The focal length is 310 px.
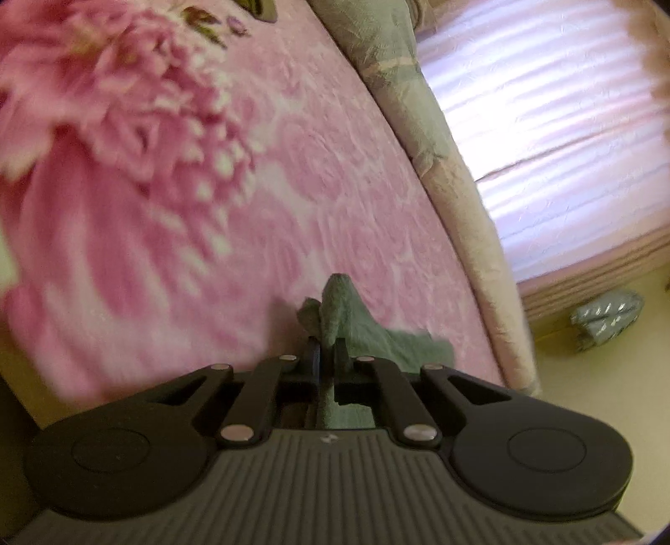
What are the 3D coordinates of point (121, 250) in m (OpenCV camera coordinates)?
(-0.086, -0.009, 0.110)

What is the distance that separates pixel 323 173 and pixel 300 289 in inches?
5.33

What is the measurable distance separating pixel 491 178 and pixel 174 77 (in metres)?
1.902

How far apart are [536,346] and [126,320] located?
2633mm

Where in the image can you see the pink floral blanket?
(293, 188)

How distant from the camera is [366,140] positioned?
457mm

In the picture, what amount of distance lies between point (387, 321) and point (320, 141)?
0.196m

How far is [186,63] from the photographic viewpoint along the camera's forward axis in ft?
0.552

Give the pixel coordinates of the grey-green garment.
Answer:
[356,327]

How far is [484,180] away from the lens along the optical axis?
1.680 metres

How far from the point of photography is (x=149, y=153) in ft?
0.433

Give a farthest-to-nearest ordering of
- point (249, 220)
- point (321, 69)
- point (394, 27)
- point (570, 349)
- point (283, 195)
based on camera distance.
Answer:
1. point (570, 349)
2. point (394, 27)
3. point (321, 69)
4. point (283, 195)
5. point (249, 220)

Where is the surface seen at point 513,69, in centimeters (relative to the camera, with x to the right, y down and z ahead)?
(105.1, -116.4, 128.5)

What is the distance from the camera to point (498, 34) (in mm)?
1199

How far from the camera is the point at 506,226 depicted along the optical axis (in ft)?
5.800

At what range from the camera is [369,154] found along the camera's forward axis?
1.469 feet

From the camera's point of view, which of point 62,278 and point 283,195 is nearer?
point 62,278

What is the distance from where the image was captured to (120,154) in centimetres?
11.7
